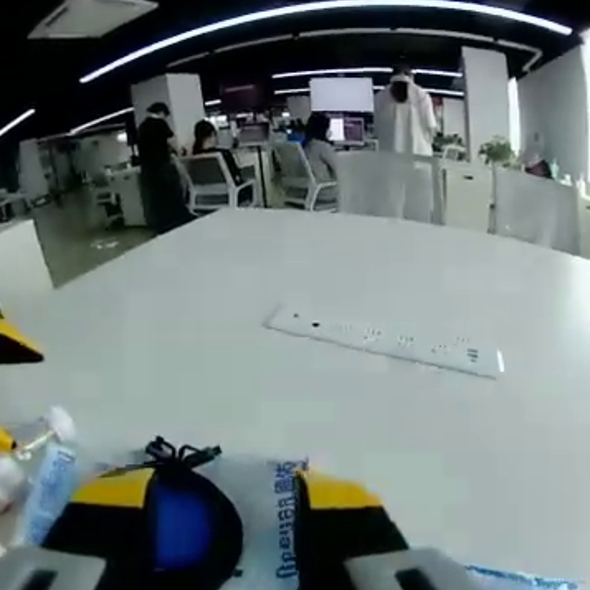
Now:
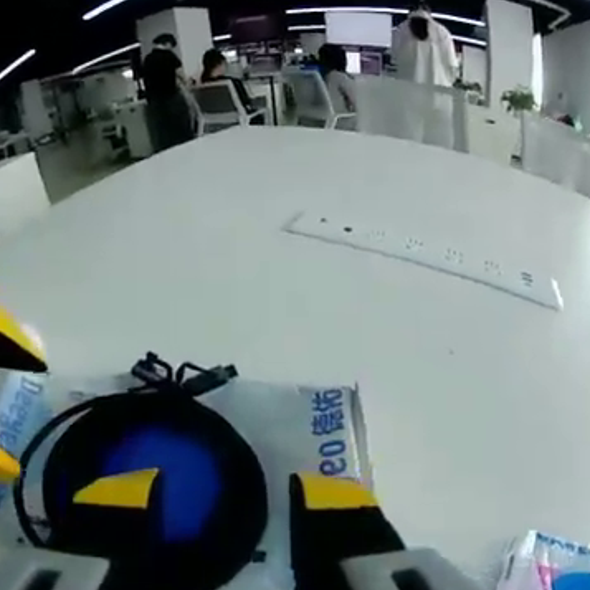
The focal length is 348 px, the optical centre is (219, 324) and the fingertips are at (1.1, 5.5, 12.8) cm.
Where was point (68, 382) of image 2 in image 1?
[95, 455]
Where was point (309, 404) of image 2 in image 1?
[273, 472]
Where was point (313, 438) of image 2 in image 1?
[275, 495]
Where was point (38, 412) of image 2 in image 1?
[72, 479]
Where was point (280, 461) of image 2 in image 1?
[253, 512]
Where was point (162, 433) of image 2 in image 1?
[171, 494]
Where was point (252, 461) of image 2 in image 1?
[233, 512]
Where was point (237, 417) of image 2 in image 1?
[223, 482]
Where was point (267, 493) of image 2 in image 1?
[243, 534]
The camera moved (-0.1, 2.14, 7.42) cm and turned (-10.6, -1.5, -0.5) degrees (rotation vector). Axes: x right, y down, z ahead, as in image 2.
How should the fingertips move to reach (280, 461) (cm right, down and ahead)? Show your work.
In image 1: (253, 512)
Lens distortion: too large to triangulate
Depth by eye ≈ 15.1 cm
Right of the camera ≈ 2.8 cm
Down from the camera ≈ 6.4 cm
From the fingertips = (right, down, depth) − fingertips = (2.8, 6.4, 15.1) − (1.1, 5.5, 12.8) = (1.7, 0.9, 2.3) cm
Is that point where the fingertips would close? no
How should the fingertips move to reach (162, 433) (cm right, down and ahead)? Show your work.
In image 1: (171, 494)
Lens distortion: too large to triangulate
Depth by eye ≈ 16.4 cm
Right of the camera ≈ -2.8 cm
Down from the camera ≈ 5.4 cm
From the fingertips = (right, down, depth) − fingertips = (-2.8, 5.4, 16.4) − (1.1, 5.5, 12.8) = (-3.9, -0.1, 3.6) cm
Is that point where the fingertips would close? no
